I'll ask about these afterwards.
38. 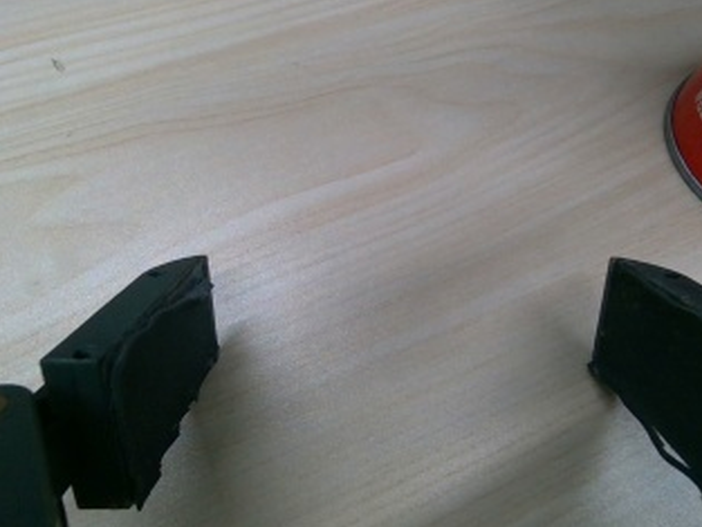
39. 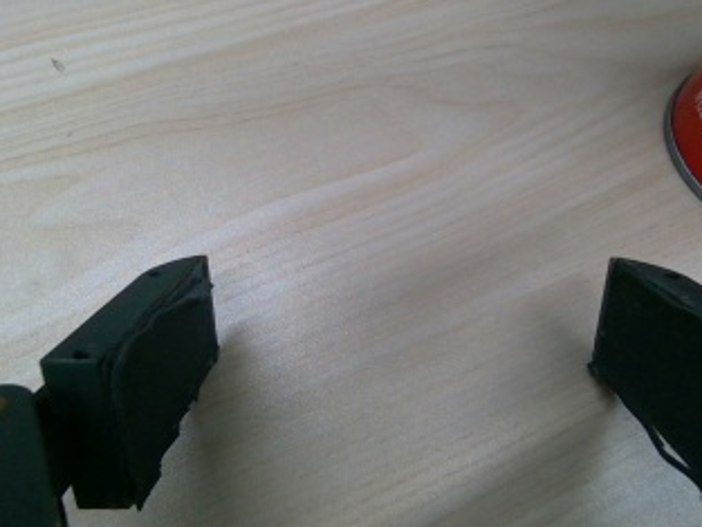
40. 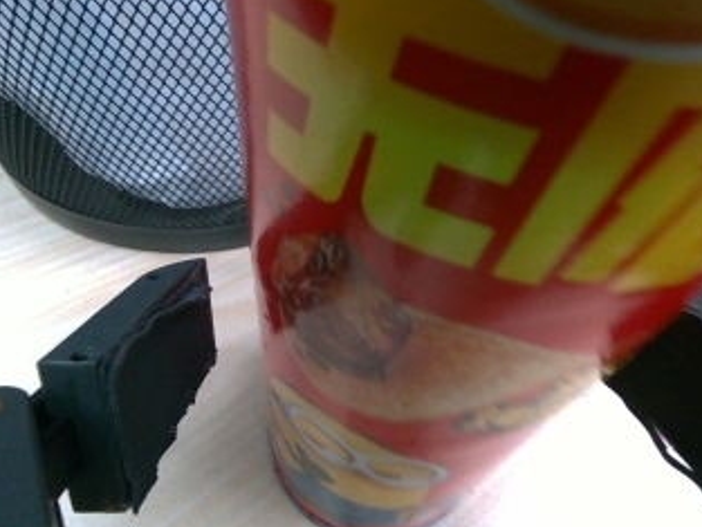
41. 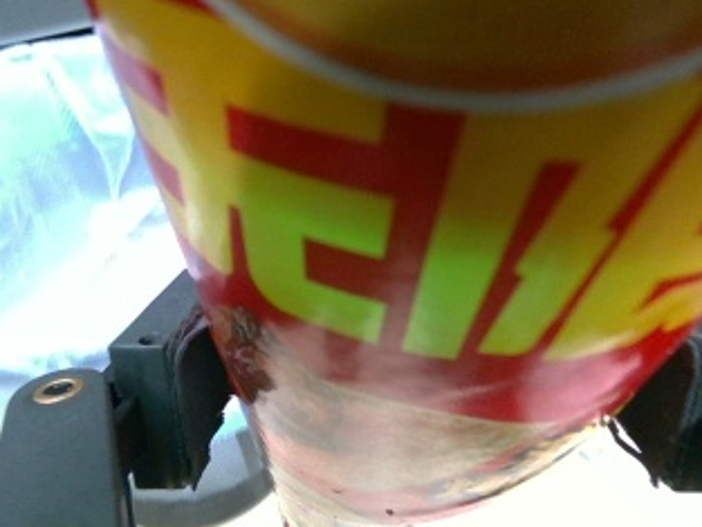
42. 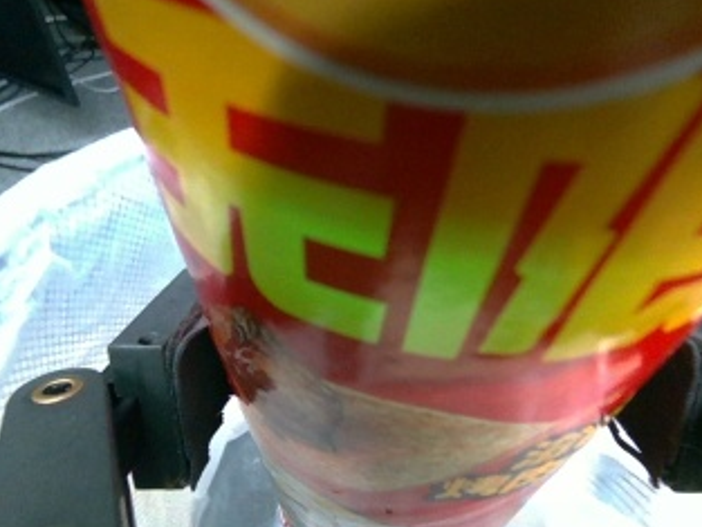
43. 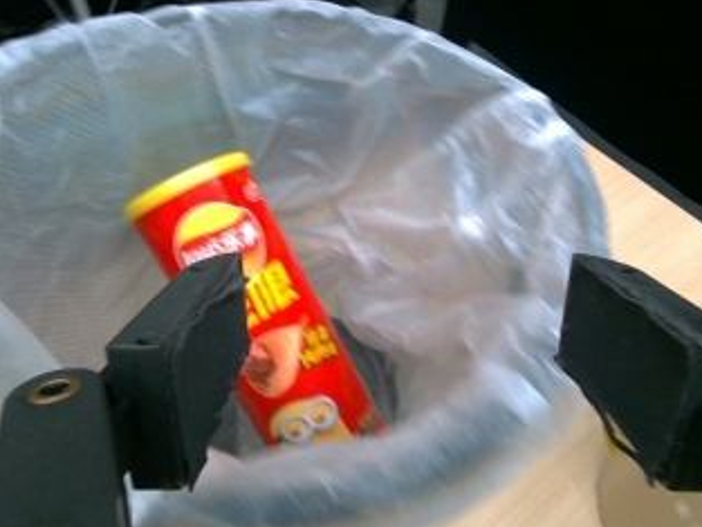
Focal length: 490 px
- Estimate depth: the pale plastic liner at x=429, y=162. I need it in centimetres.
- About 26.0 cm.
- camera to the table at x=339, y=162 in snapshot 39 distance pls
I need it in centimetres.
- The camera is 12.7 cm from the table at x=339, y=162 in snapshot 39.
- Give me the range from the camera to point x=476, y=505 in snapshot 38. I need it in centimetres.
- I'd say 8.9 cm.
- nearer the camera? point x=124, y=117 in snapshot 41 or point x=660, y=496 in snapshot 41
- Point x=124, y=117 in snapshot 41 sits closer.
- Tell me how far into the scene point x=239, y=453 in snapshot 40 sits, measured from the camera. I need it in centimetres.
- Close to 15.7 cm.
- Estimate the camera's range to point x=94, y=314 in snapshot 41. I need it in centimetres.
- Roughly 34.5 cm from the viewpoint.
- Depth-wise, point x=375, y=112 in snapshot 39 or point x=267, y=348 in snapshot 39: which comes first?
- Closer: point x=267, y=348 in snapshot 39
